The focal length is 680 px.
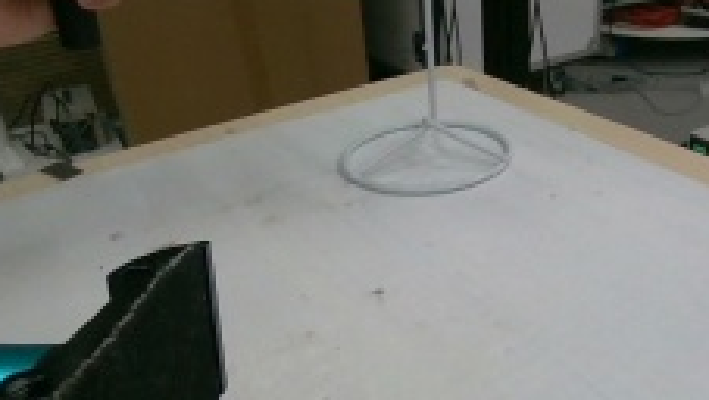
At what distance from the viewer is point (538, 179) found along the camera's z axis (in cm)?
49.0

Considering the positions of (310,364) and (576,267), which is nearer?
(310,364)

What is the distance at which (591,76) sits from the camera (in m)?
2.680

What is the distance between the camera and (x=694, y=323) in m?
0.327

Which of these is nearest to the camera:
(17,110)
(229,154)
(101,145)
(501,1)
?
(229,154)

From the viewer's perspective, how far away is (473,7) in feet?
5.505

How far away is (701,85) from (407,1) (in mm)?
1142

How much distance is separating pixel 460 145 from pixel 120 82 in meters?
1.563

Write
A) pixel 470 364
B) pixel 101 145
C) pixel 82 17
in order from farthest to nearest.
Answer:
pixel 101 145
pixel 82 17
pixel 470 364

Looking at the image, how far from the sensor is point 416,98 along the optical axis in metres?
0.675

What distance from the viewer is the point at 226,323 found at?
0.383 metres

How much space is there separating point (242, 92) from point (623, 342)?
6.050 ft

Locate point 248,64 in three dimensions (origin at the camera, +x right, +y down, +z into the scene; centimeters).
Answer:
(-29.8, -39.0, 204.1)

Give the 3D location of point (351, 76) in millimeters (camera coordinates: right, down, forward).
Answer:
(-2, -385, 2185)

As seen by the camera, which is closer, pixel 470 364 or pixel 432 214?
pixel 470 364

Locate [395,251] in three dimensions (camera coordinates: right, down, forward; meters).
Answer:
(0.027, 0.033, 0.427)

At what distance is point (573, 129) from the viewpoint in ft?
1.853

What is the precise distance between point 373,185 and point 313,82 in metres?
1.676

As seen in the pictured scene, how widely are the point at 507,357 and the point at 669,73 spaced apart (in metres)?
2.633

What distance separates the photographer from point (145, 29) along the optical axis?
1.899m

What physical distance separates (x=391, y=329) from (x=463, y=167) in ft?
0.672

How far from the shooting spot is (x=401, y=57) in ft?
8.134

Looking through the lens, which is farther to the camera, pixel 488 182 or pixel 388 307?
pixel 488 182
